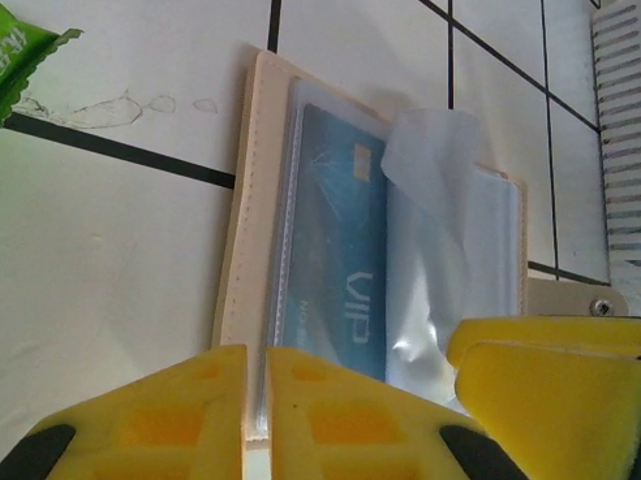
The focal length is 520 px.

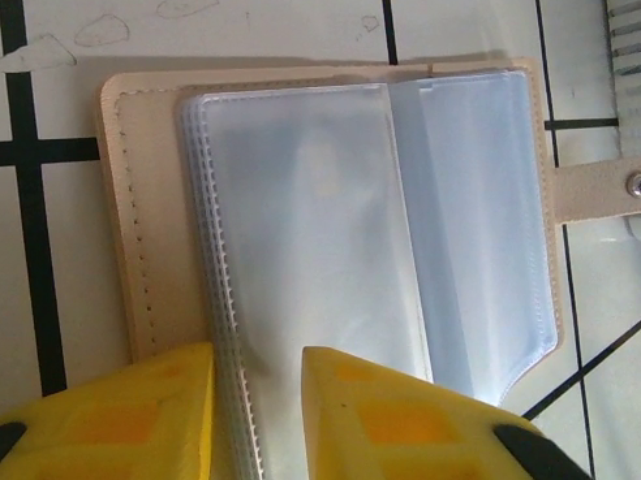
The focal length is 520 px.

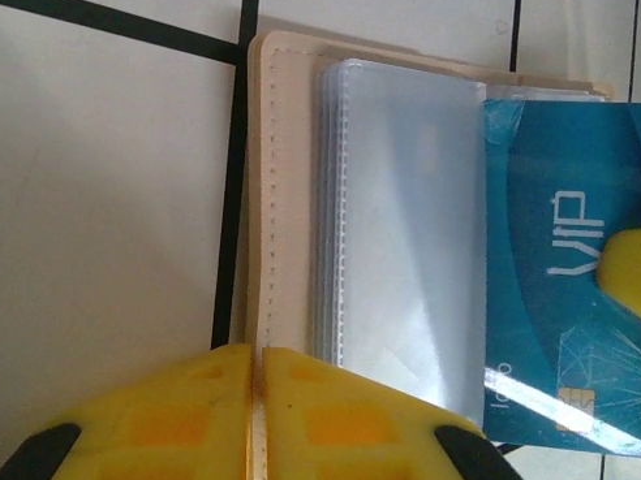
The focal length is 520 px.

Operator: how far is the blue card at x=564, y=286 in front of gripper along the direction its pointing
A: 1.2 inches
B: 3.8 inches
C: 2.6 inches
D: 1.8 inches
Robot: A
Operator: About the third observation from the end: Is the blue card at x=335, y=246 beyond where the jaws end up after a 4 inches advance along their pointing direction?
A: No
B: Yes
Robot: A
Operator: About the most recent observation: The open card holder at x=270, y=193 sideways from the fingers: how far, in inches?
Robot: 0.1 inches to the right.
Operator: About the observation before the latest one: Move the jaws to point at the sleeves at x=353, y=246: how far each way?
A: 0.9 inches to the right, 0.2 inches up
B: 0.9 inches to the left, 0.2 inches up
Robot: A
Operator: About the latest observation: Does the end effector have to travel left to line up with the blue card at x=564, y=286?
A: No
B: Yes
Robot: A
